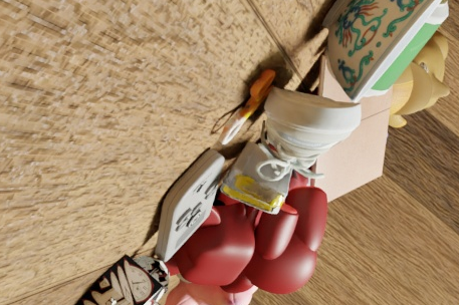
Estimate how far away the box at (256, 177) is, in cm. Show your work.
Edges: (231, 165), (288, 193)
Physical size parallel to the image plane ~ 6.7 cm
Apparent size = sqrt((288 - 231)**2 + (193 - 165)**2) = 64 px
Focal length ~ 920 px
Depth = focal length * physical size / apparent size = 920 * 6.7 / 64 = 96.3 cm
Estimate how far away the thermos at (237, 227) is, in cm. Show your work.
Edges: (167, 261), (315, 260)
Physical size parallel to the image plane ~ 19.1 cm
Apparent size = sqrt((315 - 167)**2 + (261 - 260)**2) = 148 px
Depth = focal length * physical size / apparent size = 920 * 19.1 / 148 = 118.7 cm
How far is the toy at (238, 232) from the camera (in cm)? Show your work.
Edges: (167, 261), (316, 261)
Physical size parallel to the image plane ~ 17.4 cm
Apparent size = 316 - 167 = 149 px
Depth = focal length * physical size / apparent size = 920 * 17.4 / 149 = 107.4 cm
